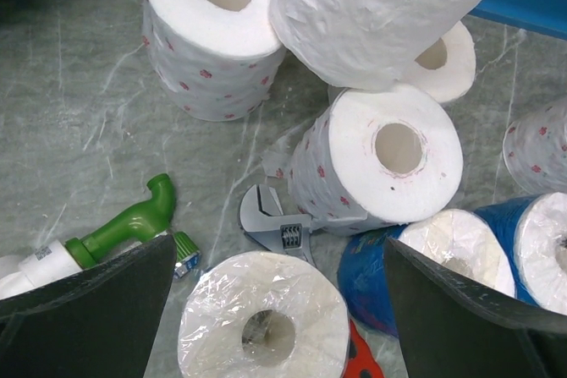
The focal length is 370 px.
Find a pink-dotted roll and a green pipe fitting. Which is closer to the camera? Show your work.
Pink-dotted roll: at (215, 49), depth ≈ 24.4 cm
Green pipe fitting: at (142, 221), depth ≈ 29.3 cm
Compare the depths: 24.4 < 29.3
Closer: pink-dotted roll
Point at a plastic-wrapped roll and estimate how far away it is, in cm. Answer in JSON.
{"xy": [553, 233], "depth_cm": 30.5}
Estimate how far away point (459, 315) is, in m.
0.08
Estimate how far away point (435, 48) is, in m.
0.31
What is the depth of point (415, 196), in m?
0.26
